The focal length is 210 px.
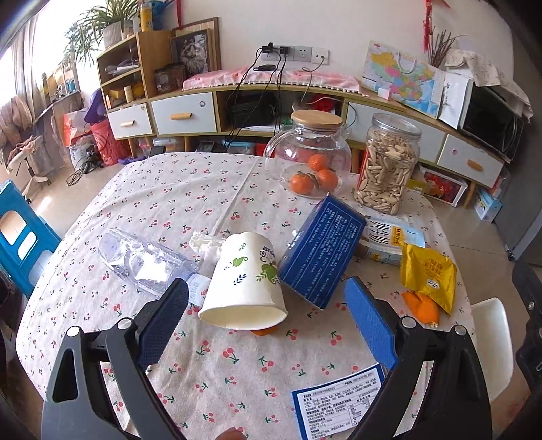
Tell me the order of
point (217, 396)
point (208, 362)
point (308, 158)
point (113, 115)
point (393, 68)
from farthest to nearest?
point (113, 115), point (393, 68), point (308, 158), point (208, 362), point (217, 396)

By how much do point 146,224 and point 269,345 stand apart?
0.855 ft

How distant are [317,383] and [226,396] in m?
0.09

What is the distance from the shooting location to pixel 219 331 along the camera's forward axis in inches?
7.65

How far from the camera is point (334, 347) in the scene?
0.584 ft

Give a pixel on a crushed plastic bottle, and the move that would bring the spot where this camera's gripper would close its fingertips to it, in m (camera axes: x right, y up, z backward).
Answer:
[149, 261], offset (-0.126, -0.005, -0.067)

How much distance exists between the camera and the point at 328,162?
0.31 meters

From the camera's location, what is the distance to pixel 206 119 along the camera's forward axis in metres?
0.83

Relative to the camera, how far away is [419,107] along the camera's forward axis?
0.66 meters

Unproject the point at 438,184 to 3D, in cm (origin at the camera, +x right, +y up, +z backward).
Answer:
(87.3, 20.1, -78.1)

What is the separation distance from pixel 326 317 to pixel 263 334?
71mm

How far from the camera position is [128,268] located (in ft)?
0.65

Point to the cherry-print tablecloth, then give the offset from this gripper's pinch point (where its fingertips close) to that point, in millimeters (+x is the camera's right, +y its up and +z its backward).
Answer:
(220, 372), offset (-45, -111, -32)

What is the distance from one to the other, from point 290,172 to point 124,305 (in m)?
0.31

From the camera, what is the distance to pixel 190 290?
18.3 cm

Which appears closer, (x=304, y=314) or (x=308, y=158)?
(x=304, y=314)

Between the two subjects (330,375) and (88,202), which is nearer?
(330,375)

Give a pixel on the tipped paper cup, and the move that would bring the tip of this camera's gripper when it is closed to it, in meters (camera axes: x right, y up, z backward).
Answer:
(244, 281), offset (-0.017, -0.009, -0.025)

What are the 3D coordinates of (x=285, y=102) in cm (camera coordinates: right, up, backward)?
(8.6, 55.1, -82.9)

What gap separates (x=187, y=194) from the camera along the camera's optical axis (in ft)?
1.14
